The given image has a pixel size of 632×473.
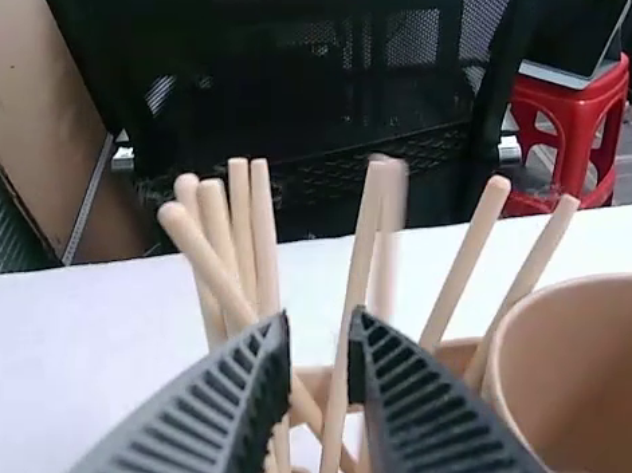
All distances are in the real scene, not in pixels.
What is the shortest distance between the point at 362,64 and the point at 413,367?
54.2cm

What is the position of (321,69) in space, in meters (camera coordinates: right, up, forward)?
(0.006, 0.173, 0.616)

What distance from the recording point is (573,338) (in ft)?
0.552

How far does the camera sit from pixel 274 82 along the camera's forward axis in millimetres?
629

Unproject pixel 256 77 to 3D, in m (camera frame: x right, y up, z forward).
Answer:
(-0.062, 0.166, 0.625)

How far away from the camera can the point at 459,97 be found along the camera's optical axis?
2.142ft

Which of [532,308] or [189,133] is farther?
[189,133]

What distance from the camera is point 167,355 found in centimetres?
37.9

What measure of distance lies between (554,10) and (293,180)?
972mm

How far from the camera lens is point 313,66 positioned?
2.011 feet

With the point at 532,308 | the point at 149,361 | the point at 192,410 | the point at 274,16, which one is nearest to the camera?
the point at 192,410

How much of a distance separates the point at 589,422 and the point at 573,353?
34 mm

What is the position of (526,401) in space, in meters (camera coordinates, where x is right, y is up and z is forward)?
(0.061, -0.048, 0.178)

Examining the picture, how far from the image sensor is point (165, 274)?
433 millimetres

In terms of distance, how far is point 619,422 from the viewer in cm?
18.6

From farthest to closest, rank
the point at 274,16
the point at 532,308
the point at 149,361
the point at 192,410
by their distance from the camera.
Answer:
the point at 274,16 → the point at 149,361 → the point at 532,308 → the point at 192,410

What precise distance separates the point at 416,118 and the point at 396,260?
291mm

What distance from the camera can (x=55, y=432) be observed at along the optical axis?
1.141 feet

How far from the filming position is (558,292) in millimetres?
159

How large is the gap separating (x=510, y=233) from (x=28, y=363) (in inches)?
13.10

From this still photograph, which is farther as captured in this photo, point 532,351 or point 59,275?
point 59,275

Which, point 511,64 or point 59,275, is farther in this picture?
point 511,64

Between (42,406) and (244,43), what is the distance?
0.381m
